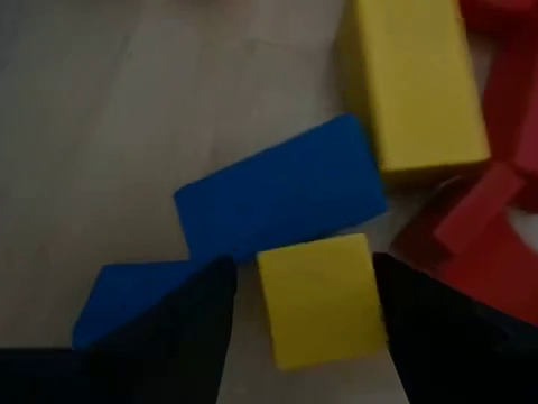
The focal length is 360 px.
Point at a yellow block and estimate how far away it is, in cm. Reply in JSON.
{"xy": [317, 274], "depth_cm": 9.4}
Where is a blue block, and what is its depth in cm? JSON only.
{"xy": [303, 191], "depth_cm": 10.8}
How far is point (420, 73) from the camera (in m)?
0.105
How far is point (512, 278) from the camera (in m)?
0.109
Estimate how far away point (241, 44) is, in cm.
13.9
